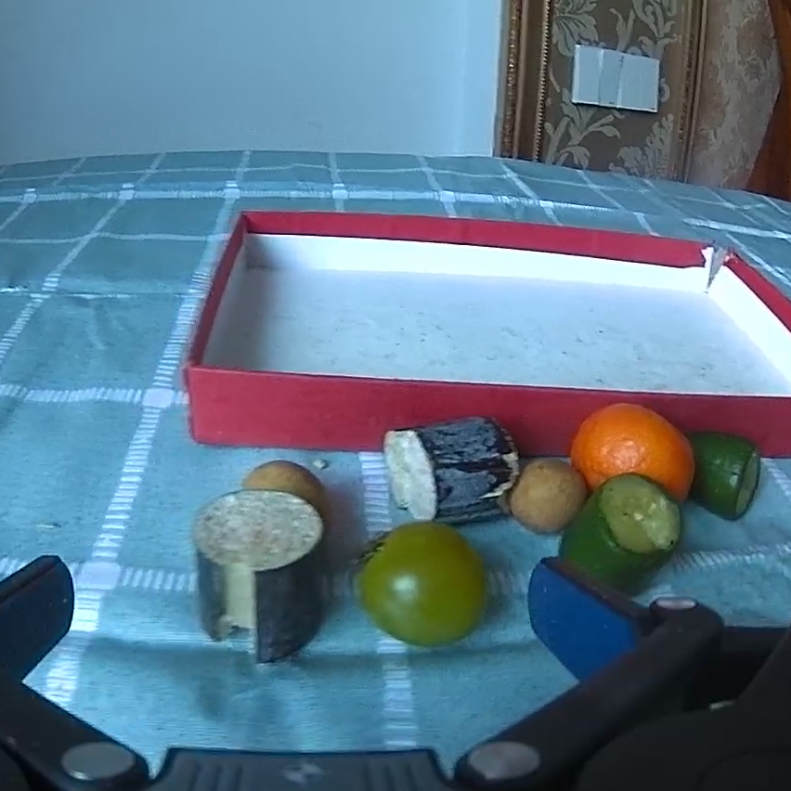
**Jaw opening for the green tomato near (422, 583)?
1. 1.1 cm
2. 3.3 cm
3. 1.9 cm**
2

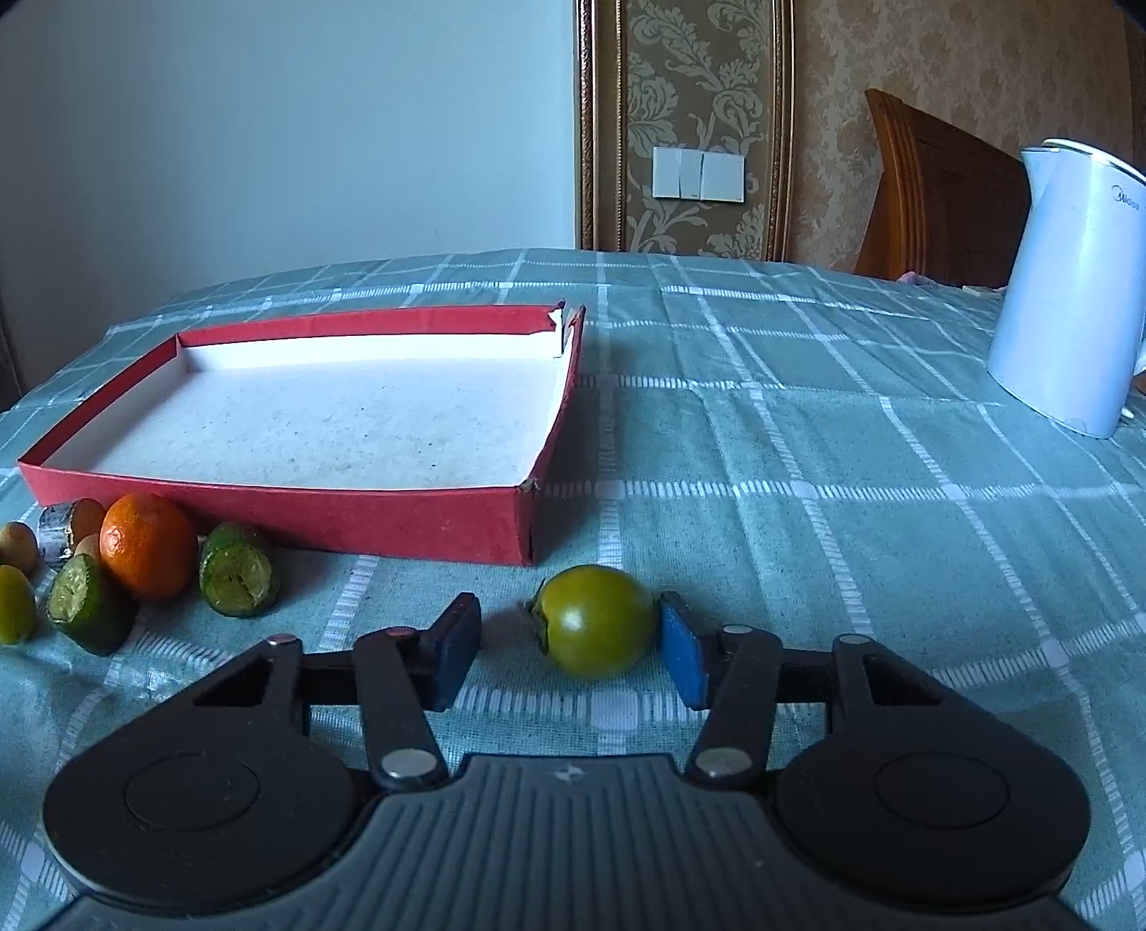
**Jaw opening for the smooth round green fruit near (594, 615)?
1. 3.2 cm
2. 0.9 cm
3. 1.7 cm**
1

